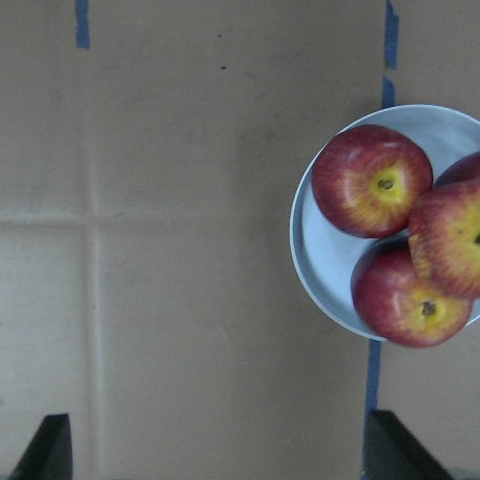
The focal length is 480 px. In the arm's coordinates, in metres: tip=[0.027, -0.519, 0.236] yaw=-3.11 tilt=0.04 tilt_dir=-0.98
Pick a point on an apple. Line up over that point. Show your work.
Apple: at (370, 174)
Spot straight below the gripper: (201, 297)
Gap right in the image ≈ 0.108 m
Gap up in the image ≈ 0.091 m
Image right, in the arm's axes = (cos(yaw), sin(yaw)) = (cos(-3.11), sin(-3.11)) = (-1.000, -0.032)
Image up, in the arm's axes = (-sin(yaw), cos(yaw)) = (0.032, -1.000)
Move = gap right × image right + gap up × image up = 0.108 × (-1.000, -0.032) + 0.091 × (0.032, -1.000) = (-0.105, -0.094) m
Target = tip + move = (0.027, -0.519) + (-0.105, -0.094) = (-0.078, -0.613) m
Distance to move = √((-0.105)² + (-0.094)²) = 0.141 m
Lined up already (within 0.02 m)? 0.141 ≥ 0.02, so no
